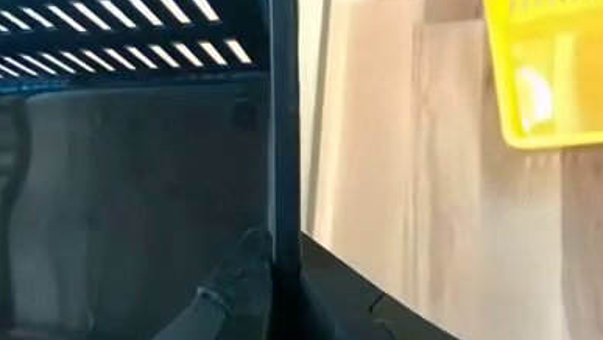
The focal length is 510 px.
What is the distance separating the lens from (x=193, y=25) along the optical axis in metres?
0.132

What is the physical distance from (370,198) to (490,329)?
107 mm

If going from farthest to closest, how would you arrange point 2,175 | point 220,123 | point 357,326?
1. point 2,175
2. point 220,123
3. point 357,326

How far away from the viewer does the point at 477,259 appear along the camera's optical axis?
327 mm

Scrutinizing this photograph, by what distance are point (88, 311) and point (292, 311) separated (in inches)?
4.69

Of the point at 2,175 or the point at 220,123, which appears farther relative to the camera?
the point at 2,175

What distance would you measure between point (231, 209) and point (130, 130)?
50 mm

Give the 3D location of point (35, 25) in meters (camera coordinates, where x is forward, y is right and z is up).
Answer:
(0.133, -0.075, 0.041)

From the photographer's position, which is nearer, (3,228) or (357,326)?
(357,326)

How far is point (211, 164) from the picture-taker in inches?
6.72

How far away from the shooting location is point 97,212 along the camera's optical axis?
0.591 feet

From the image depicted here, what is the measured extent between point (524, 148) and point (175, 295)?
9.88 inches

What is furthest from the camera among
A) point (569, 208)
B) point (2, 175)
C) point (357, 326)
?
point (569, 208)

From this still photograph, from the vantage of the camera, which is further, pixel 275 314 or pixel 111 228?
pixel 111 228

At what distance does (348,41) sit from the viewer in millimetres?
384

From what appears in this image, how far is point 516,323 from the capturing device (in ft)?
1.028

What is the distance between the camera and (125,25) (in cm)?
13.2

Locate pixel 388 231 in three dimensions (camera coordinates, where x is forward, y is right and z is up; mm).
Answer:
(345, 56, -41)

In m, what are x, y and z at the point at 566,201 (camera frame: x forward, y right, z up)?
(0.321, 0.156, -0.019)

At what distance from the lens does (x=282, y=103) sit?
9.4 cm

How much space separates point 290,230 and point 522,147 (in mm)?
274

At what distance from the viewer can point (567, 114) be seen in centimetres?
33.2
